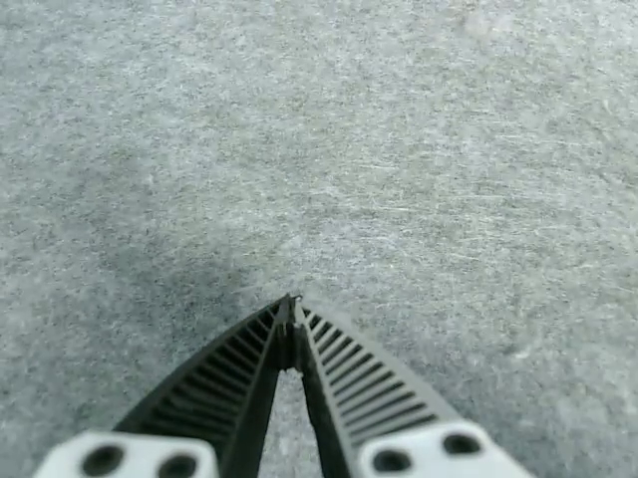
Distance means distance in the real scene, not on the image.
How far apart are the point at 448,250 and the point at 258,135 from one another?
116 mm

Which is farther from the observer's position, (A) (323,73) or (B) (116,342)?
(A) (323,73)

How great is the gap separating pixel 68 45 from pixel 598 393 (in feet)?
1.099

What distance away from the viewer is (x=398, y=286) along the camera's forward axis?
7.90 inches

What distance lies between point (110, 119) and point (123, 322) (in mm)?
120

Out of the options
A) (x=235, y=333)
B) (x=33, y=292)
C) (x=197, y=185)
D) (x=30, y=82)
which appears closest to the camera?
(x=235, y=333)

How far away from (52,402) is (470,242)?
7.44 inches

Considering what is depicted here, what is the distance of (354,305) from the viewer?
0.196 metres

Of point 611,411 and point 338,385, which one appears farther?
point 611,411

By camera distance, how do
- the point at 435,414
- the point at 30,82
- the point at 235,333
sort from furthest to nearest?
the point at 30,82 > the point at 235,333 > the point at 435,414

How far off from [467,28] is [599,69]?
0.083 meters

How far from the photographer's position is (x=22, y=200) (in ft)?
0.728

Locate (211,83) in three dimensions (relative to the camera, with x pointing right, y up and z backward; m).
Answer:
(-0.062, 0.090, -0.263)

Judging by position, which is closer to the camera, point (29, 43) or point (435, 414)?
point (435, 414)

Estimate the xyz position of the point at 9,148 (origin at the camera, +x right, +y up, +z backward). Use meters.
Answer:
(-0.163, 0.047, -0.237)

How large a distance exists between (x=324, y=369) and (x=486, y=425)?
106mm

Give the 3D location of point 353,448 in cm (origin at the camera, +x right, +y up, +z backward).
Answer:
(0.6, -3.6, -7.7)

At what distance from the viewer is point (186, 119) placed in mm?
248

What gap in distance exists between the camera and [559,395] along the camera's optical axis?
0.178 m

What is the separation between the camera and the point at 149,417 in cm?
8.4

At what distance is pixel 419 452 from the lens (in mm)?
73

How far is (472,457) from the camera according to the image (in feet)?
0.239

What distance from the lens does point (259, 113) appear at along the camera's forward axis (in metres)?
0.252
